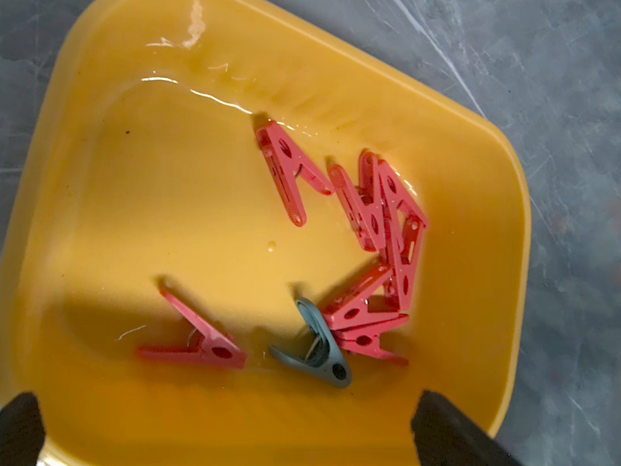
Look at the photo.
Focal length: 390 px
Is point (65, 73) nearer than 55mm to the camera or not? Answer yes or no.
No

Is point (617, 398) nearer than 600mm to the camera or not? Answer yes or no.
Yes

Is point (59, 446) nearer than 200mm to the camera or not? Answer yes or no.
Yes

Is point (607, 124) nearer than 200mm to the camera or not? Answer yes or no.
No

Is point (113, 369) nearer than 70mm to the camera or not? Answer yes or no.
No

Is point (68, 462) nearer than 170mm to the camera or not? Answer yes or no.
Yes

